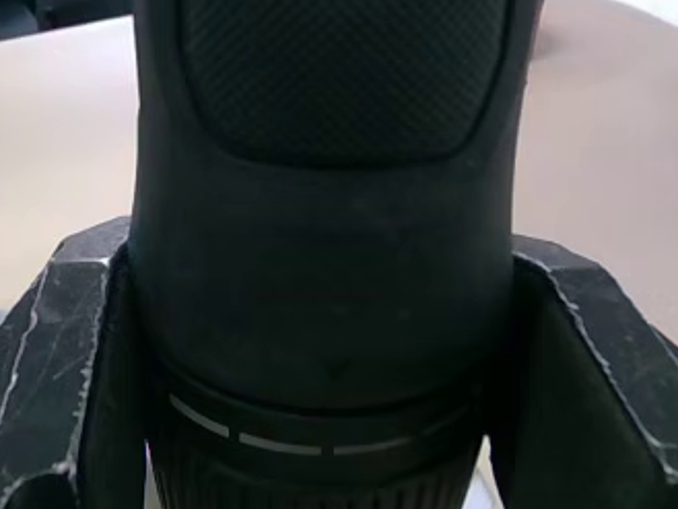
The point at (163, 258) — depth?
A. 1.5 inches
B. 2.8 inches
B
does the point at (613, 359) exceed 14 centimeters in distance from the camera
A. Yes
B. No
B
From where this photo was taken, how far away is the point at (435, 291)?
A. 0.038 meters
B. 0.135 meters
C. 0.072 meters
C
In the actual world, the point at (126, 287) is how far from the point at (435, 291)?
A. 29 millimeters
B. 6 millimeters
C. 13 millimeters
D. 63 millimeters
A
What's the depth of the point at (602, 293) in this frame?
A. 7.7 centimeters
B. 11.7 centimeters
A
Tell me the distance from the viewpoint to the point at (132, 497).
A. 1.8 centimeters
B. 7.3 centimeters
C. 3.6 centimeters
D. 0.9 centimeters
B
